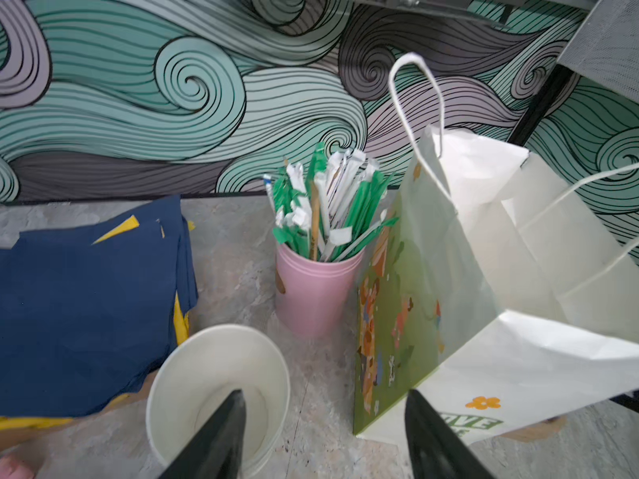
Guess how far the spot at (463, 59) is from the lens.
21.7 inches from the camera.
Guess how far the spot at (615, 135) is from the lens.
20.9 inches from the camera.
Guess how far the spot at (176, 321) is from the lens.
13.0 inches from the camera.
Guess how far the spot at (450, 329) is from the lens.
6.4 inches from the camera.
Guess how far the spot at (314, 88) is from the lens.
20.4 inches from the camera.
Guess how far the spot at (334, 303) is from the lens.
13.4 inches from the camera.
